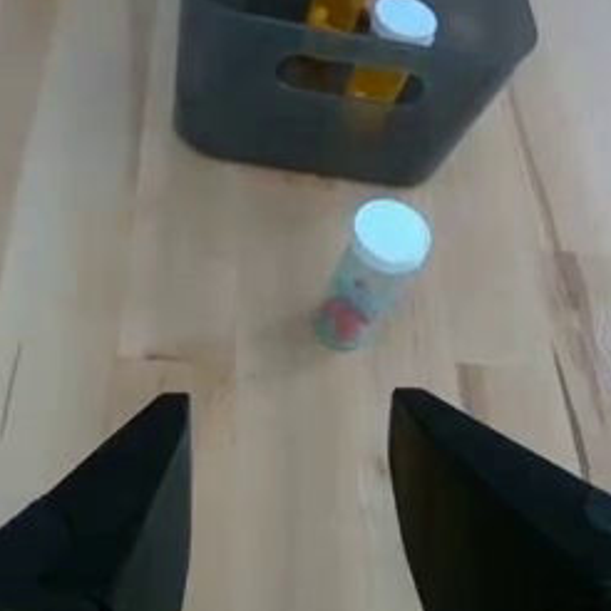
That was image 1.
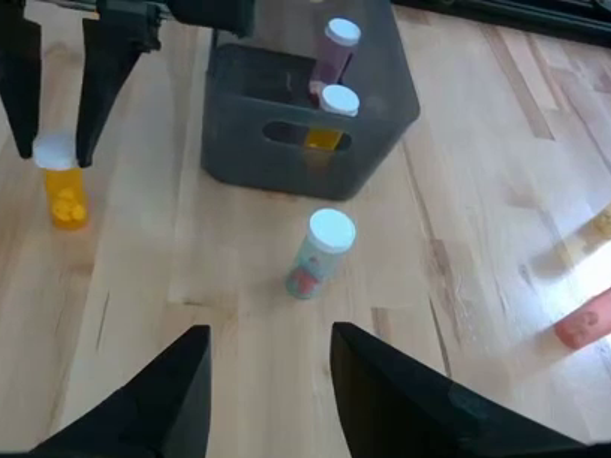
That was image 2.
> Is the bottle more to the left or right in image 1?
right
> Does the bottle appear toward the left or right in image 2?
left
